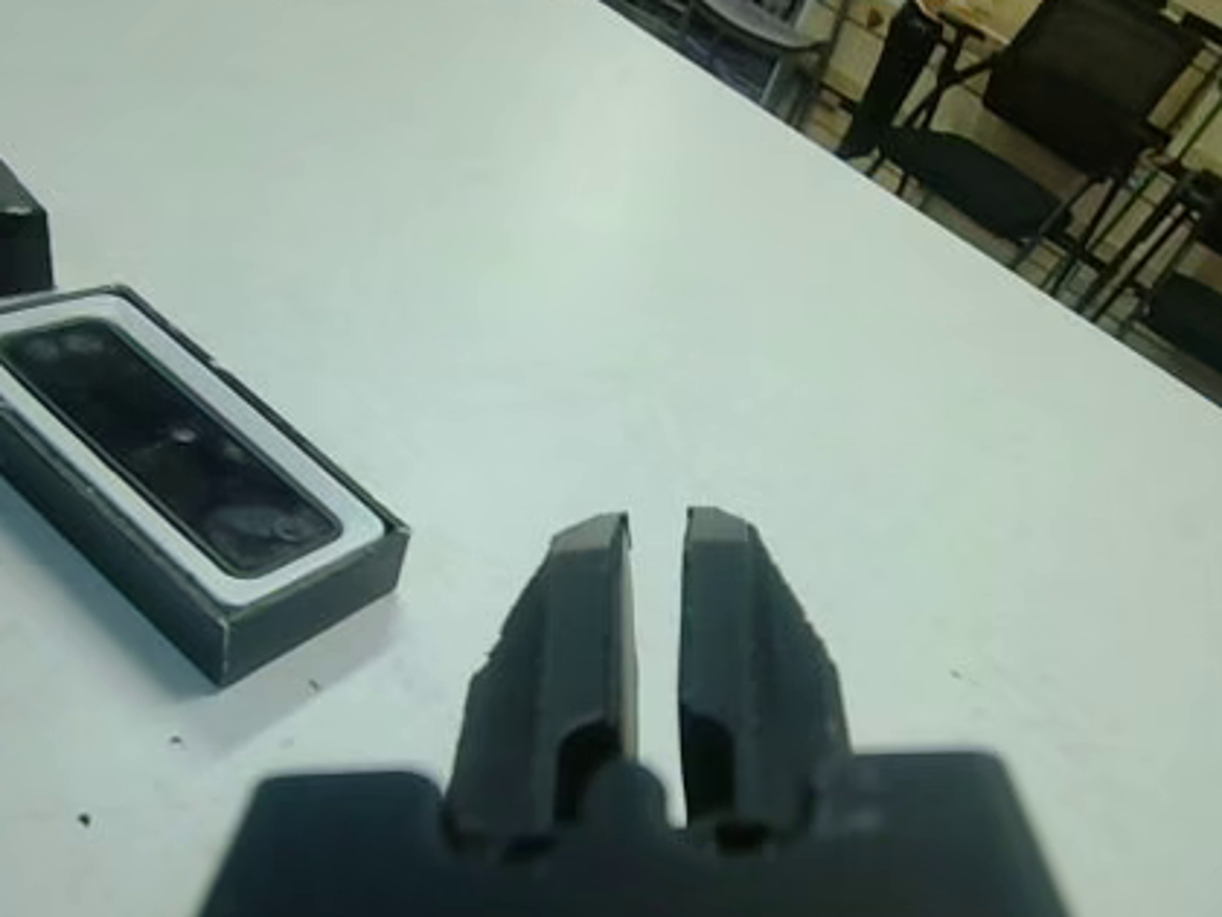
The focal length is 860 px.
Operator: What depth would a depth sensor at the camera report for the box at pixel [225, 525]? Measure in inches.
Robot: about 7.2 inches
Operator: Along whichever side is longest, how long is the box at pixel [225, 525]? Measure in inches.
Robot: about 4.3 inches
Operator: narrower than 0.91 inches, the box at pixel [225, 525]? (Y/N)
Robot: N
